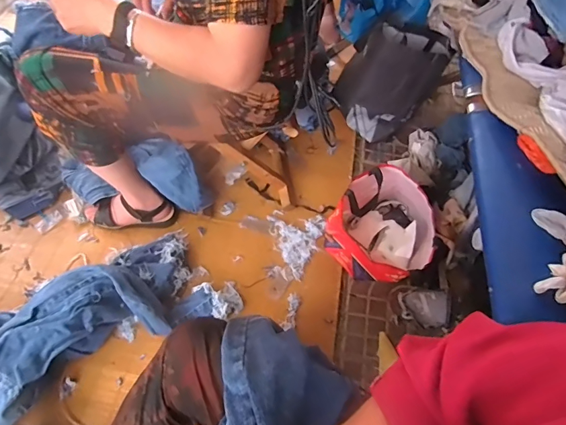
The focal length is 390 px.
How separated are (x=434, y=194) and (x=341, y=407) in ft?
2.485

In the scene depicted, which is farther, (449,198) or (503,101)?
(449,198)

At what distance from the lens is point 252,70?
1.987 ft

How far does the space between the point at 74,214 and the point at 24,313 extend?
0.313 metres

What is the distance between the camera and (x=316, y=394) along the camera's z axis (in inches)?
19.71

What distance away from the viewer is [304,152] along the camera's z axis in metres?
1.261

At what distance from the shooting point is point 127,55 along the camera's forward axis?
625 millimetres

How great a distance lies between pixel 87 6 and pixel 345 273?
78.3cm

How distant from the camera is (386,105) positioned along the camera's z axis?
3.976ft

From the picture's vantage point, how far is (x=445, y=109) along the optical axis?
142.3 centimetres

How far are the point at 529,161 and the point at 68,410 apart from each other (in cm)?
102.0

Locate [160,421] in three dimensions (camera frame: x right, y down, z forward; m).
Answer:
(-0.187, 0.322, 0.601)

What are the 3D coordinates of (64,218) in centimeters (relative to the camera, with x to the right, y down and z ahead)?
(-60.1, 1.6, 107.7)

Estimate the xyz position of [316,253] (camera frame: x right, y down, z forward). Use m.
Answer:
(0.090, 0.110, 1.036)

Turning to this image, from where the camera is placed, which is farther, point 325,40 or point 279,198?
point 325,40

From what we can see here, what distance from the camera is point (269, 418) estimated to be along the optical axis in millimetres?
422

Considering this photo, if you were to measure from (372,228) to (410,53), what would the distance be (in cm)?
48.3

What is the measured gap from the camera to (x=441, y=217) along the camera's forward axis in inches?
41.32

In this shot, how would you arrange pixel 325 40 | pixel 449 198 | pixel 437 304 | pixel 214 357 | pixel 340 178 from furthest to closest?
pixel 325 40 > pixel 340 178 > pixel 449 198 > pixel 437 304 > pixel 214 357

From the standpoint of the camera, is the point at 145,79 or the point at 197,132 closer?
the point at 145,79

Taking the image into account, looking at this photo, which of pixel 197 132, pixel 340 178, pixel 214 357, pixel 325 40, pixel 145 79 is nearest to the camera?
pixel 214 357

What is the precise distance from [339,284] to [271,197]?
32.4cm

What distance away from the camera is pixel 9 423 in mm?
726
